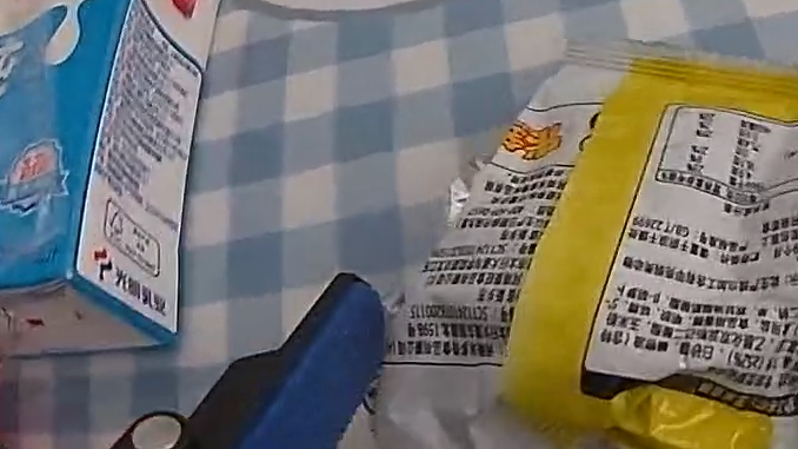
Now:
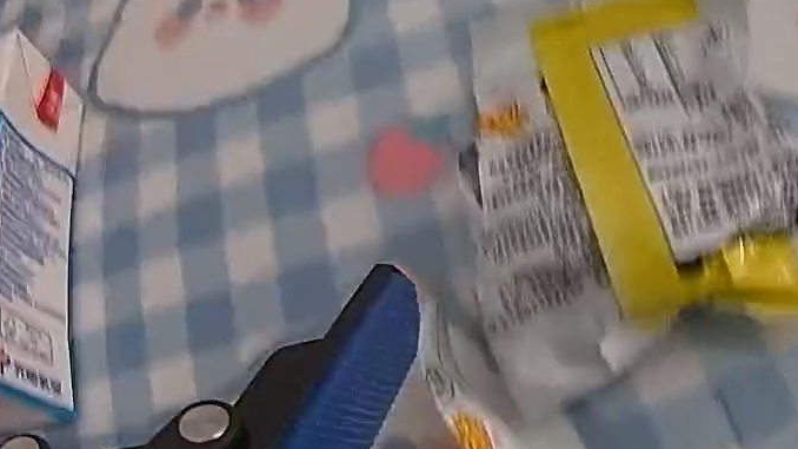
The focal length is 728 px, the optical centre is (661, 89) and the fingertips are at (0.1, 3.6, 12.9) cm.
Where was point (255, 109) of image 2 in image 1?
[441, 16]
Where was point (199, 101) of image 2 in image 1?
[367, 4]
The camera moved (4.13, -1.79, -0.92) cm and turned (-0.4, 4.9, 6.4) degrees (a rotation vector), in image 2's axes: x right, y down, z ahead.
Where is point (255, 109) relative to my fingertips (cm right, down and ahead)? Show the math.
In image 1: (441, 16)
Lens distortion: too large to triangulate
Depth ≈ 18.3 cm
Right of the camera ≈ -11.5 cm
Down from the camera ≈ 0.5 cm
Offset = (right, down, depth) − fingertips = (-11.5, 0.5, 18.3) − (0.1, 3.6, 12.9) = (-11.6, -3.1, 5.4) cm
Between the fingers? no
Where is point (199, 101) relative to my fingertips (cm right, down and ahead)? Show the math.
In image 1: (367, 4)
Lens distortion: too large to triangulate
Depth ≈ 18.4 cm
Right of the camera ≈ -13.7 cm
Down from the camera ≈ 0.4 cm
Offset = (right, down, depth) − fingertips = (-13.7, 0.4, 18.4) − (0.1, 3.6, 12.9) = (-13.8, -3.2, 5.5) cm
Between the fingers? no
